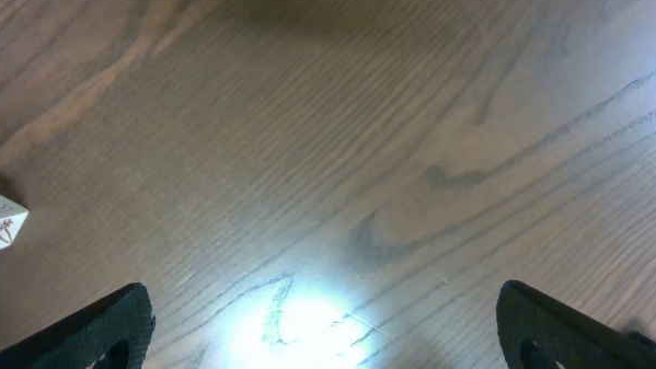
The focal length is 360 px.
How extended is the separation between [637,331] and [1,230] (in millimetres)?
466

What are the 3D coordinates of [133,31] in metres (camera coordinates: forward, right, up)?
(0.234, -0.132, 0.104)

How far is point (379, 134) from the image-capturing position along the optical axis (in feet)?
0.829

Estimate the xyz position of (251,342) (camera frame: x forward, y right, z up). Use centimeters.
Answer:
(26.3, -5.7, -11.7)

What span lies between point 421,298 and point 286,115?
0.167 m

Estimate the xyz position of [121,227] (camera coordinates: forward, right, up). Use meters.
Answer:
(0.247, -0.147, -0.030)

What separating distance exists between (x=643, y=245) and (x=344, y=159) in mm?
238

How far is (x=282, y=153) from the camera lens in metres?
0.250

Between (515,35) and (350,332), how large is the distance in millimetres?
246

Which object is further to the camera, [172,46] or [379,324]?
[379,324]

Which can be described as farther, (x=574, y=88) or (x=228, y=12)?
(x=574, y=88)

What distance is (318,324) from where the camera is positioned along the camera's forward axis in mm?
265

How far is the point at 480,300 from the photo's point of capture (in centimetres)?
27.1

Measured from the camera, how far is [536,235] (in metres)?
0.269

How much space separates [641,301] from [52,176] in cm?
44.6

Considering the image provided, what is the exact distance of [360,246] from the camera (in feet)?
0.855

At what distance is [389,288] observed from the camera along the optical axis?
0.265 m

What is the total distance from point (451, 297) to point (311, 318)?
0.106 m

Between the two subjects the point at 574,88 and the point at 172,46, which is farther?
the point at 574,88

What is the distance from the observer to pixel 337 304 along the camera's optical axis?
0.867ft

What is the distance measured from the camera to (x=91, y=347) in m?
0.073
